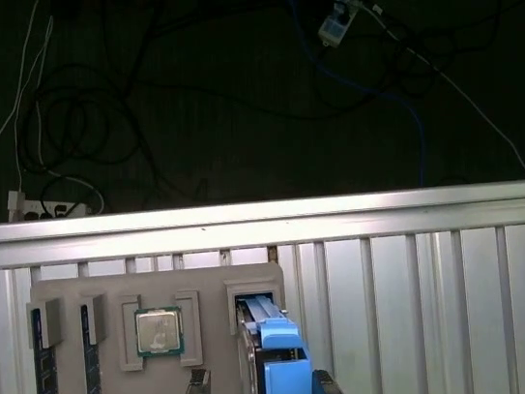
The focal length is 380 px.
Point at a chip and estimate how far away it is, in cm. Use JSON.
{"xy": [159, 332], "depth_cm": 30.0}
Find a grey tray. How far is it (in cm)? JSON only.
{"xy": [104, 287], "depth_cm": 31.2}
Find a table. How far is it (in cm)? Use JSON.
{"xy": [413, 291], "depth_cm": 32.8}
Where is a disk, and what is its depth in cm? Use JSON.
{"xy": [282, 390], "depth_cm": 16.3}
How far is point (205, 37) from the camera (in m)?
1.149
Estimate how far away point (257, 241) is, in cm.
32.4
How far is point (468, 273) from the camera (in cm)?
32.9
